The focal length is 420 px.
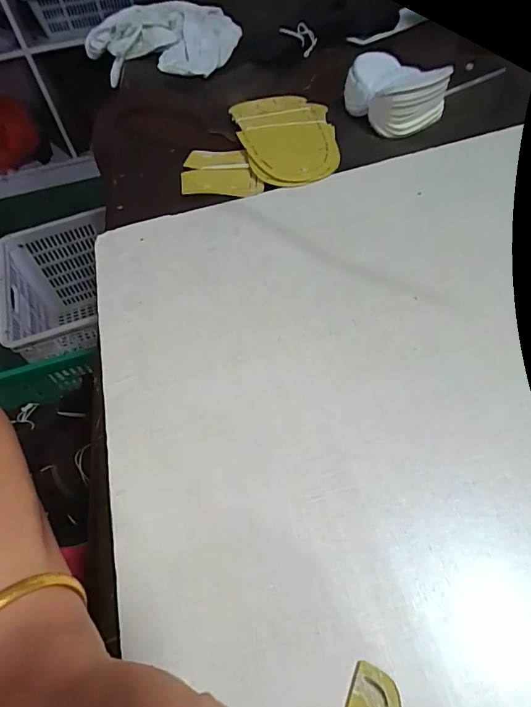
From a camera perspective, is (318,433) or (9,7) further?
(9,7)

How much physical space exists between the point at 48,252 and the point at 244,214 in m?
1.09

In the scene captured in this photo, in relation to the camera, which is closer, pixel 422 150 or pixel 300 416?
pixel 300 416

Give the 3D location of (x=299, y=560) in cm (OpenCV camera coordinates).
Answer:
(1.7, 10.8, 22.0)

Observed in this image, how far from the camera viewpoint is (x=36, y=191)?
1.96 m

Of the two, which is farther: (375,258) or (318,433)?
(375,258)

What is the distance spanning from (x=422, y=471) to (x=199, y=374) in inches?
6.13

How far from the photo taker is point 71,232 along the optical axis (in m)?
1.25

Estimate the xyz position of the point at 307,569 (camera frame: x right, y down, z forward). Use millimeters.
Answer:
(22, 111, 217)

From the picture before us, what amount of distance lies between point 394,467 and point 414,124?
1.298 feet

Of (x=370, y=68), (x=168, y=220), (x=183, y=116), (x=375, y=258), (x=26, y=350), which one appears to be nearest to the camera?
(x=375, y=258)

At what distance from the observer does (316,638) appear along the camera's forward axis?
0.655ft

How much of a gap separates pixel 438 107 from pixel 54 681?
0.58m

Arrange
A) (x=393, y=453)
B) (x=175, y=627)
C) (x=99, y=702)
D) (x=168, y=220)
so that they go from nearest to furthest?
(x=99, y=702) < (x=175, y=627) < (x=393, y=453) < (x=168, y=220)

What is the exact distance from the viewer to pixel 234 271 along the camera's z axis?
1.152 ft

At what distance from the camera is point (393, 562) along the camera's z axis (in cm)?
21.6

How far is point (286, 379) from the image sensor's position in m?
0.29

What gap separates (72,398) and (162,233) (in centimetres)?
71.4

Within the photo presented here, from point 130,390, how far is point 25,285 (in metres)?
1.11

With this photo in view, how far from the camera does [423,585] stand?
20.9 cm

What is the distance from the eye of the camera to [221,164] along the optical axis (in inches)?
17.73

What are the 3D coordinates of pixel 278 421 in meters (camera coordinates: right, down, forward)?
(0.008, 0.043, 0.268)

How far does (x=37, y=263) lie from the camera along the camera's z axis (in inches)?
50.08
